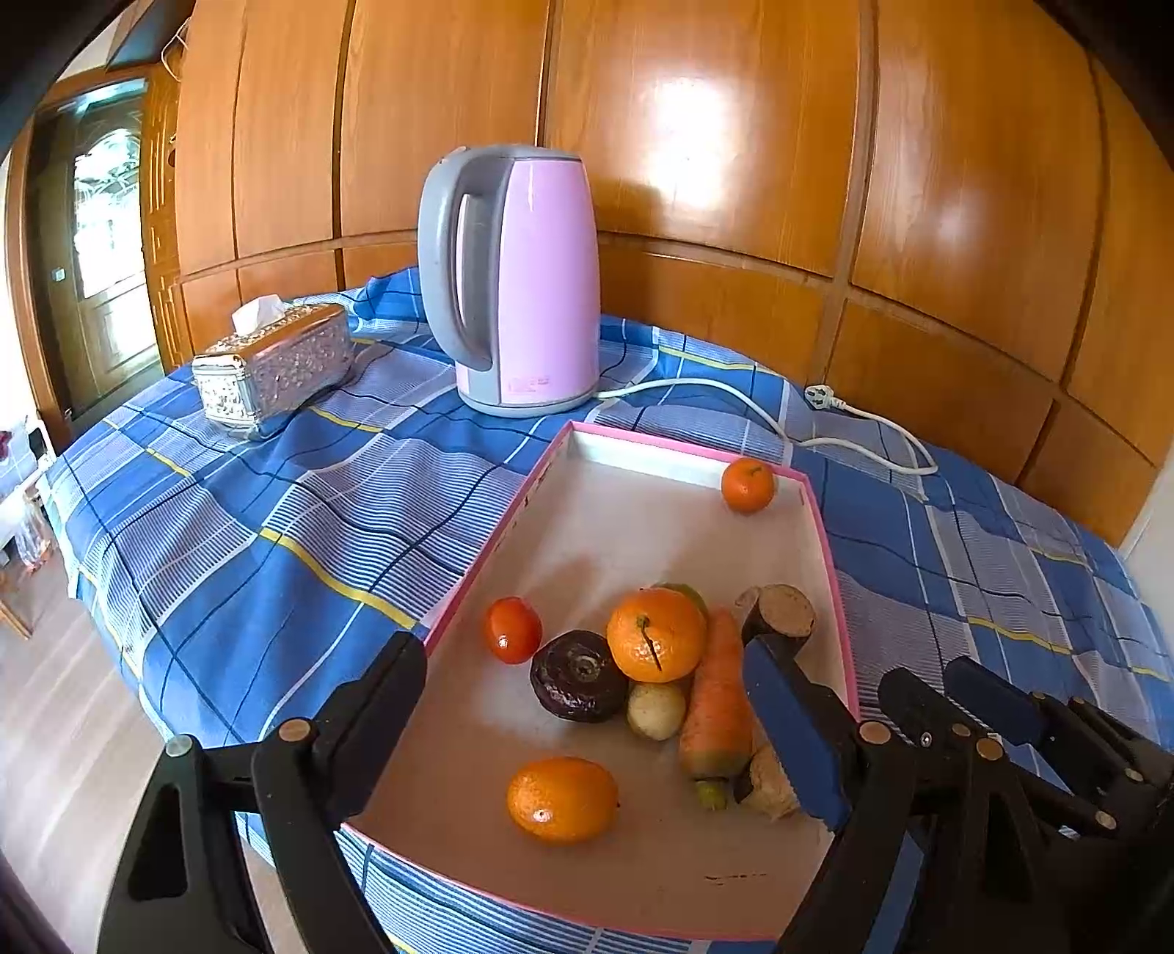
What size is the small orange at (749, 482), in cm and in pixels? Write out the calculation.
Actual span ~ 3.9 cm
Edges: (749, 458), (749, 515)
Span in pixels = 515 - 458 = 57 px
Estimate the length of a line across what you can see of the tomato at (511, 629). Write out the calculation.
Actual span ~ 2.6 cm
Edges: (488, 647), (535, 612)
Span in pixels = sqrt((535 - 488)**2 + (647 - 612)**2) = 59 px
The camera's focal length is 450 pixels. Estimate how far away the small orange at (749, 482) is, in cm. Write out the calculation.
Distance = focal length * actual span / span in pixels = 450 * 3.9 / 57 = 30.8 cm
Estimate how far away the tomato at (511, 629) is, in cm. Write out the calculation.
Distance = focal length * actual span / span in pixels = 450 * 2.6 / 59 = 19.8 cm
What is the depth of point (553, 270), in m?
0.33
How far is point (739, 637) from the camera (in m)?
0.20
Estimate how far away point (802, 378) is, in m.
0.50
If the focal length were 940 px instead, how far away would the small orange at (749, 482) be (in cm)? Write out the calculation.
Distance = focal length * actual span / span in pixels = 940 * 3.9 / 57 = 64.3 cm
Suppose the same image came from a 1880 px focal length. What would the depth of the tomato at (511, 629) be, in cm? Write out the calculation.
Distance = focal length * actual span / span in pixels = 1880 * 2.6 / 59 = 82.8 cm
